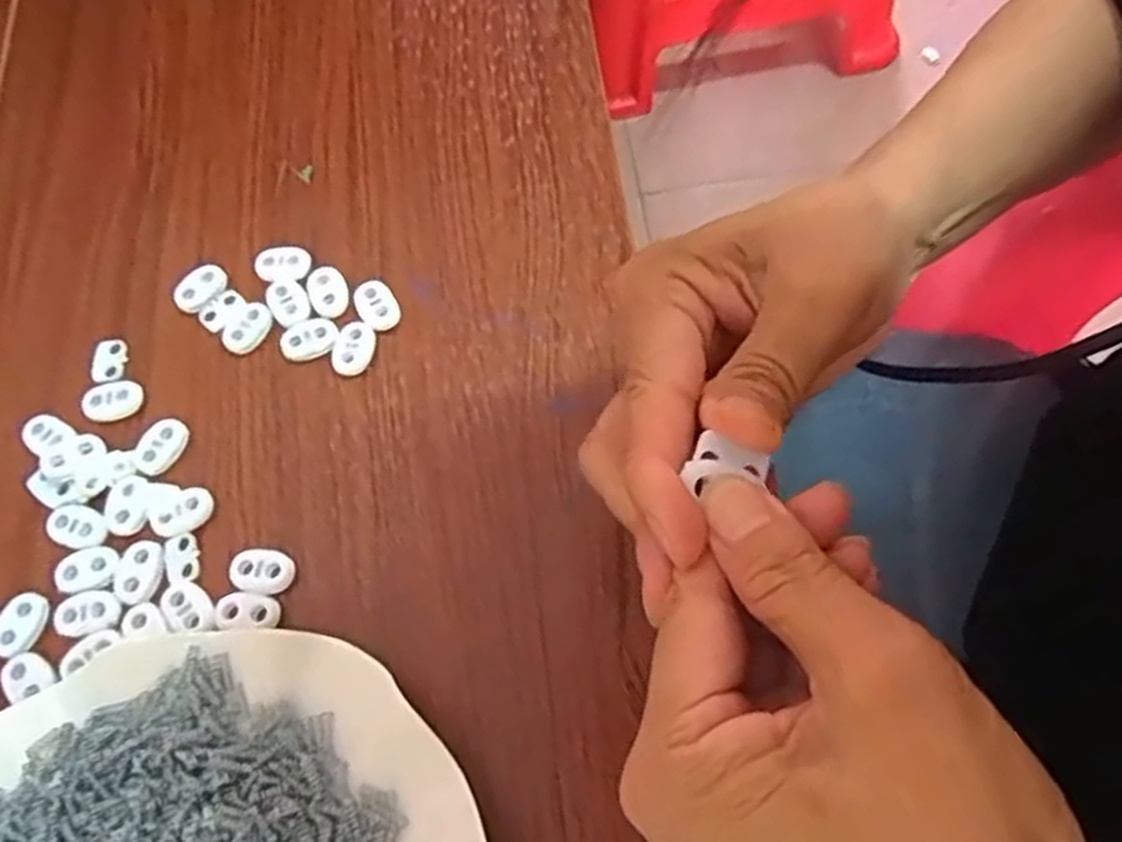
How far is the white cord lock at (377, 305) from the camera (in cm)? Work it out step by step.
Endpoints: (365, 282), (389, 331)
Actual size ≈ 2.2 cm
Size in pixels = sqrt((389 - 365)^2 + (331 - 282)^2) = 55 px
Focal length ≈ 880 px
Depth = focal length * actual size / size in pixels = 880 * 2.2 / 55 = 35.2 cm
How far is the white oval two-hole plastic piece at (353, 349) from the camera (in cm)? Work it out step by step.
Endpoints: (353, 321), (353, 377)
Actual size ≈ 2.2 cm
Size in pixels = 377 - 321 = 56 px
Depth = focal length * actual size / size in pixels = 880 * 2.2 / 56 = 34.6 cm
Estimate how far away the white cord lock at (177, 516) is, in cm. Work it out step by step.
Endpoints: (148, 521), (214, 503)
Actual size ≈ 2.5 cm
Size in pixels = sqrt((214 - 148)^2 + (521 - 503)^2) = 68 px
Depth = focal length * actual size / size in pixels = 880 * 2.5 / 68 = 32.4 cm
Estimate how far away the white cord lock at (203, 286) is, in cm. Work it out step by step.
Endpoints: (176, 306), (222, 268)
Actual size ≈ 2.5 cm
Size in pixels = sqrt((222 - 176)^2 + (306 - 268)^2) = 60 px
Depth = focal length * actual size / size in pixels = 880 * 2.5 / 60 = 36.7 cm
